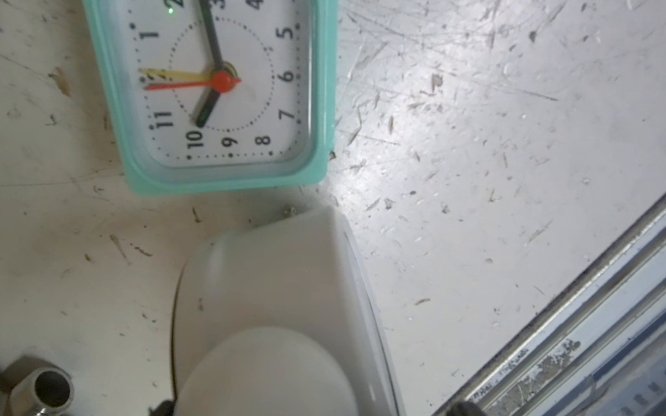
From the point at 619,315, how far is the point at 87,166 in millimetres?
262

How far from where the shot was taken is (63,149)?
121mm

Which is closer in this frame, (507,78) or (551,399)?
(507,78)

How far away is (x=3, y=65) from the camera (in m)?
0.109

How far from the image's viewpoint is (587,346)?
211 millimetres

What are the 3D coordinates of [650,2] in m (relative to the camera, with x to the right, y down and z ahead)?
(0.118, -0.072, 0.144)

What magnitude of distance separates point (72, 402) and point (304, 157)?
0.141 m

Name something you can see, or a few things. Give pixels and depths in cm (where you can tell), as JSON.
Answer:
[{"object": "round white twin-bell clock", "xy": [282, 317]}, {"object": "metal fitting", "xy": [8, 414], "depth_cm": 13.7}]

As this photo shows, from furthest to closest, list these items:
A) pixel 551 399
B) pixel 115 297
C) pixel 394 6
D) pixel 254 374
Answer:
pixel 551 399 > pixel 115 297 > pixel 394 6 > pixel 254 374

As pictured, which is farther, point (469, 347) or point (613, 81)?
point (469, 347)

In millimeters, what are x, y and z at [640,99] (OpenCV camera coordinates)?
(127, -42, 159)

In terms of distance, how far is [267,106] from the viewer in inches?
4.14

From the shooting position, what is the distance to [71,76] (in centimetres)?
11.4

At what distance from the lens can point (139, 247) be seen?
0.140 metres

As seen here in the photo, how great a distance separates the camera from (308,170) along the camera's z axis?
4.49 inches

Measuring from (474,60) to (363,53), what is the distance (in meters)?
0.042

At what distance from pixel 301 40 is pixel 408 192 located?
76 mm

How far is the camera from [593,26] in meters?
0.143
